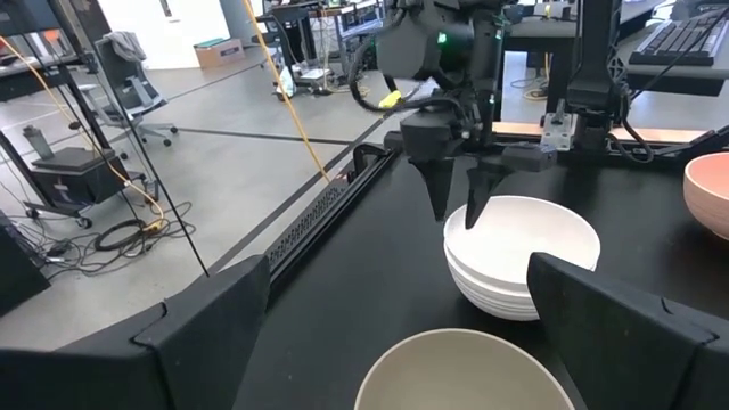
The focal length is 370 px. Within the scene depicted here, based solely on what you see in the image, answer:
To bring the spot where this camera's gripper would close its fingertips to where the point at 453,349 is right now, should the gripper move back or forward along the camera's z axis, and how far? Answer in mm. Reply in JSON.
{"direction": "forward", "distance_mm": 206}

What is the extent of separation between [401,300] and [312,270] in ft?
0.458

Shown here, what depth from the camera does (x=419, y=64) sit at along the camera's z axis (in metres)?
0.301

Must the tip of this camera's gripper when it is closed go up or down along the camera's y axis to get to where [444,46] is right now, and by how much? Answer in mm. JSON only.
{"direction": "up", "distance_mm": 156}

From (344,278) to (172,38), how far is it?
6831mm

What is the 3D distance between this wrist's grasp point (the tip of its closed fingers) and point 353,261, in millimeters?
424

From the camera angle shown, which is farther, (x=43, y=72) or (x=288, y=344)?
(x=43, y=72)

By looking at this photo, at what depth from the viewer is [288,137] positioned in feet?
11.352

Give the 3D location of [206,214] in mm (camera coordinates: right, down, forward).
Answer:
(-1086, 43, 2483)

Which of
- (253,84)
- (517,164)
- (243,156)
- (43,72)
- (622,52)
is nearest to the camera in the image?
(517,164)

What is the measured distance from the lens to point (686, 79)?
0.846 metres

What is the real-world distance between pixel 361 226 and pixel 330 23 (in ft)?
16.655

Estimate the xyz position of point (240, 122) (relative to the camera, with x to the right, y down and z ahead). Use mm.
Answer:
(-1385, -941, 4024)

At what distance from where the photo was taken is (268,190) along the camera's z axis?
265.4 cm

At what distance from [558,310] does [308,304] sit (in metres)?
0.409

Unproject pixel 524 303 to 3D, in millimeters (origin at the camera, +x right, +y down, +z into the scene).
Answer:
(148, 89, 344)

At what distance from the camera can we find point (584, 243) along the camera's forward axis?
1.202 feet

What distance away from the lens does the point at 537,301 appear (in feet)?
0.337

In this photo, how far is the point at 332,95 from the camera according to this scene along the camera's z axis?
4.443 meters

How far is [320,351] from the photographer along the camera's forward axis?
0.409m

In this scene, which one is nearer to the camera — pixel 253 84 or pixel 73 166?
pixel 73 166

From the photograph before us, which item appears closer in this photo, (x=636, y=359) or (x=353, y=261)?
(x=636, y=359)

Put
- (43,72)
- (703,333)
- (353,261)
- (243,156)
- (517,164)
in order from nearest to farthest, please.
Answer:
1. (703,333)
2. (517,164)
3. (353,261)
4. (43,72)
5. (243,156)

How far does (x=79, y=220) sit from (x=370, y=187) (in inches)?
110.42

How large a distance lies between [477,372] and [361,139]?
9.889 feet

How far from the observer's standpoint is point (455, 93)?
346 millimetres

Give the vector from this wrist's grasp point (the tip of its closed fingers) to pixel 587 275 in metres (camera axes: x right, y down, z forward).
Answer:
(0.043, -0.003, -0.022)
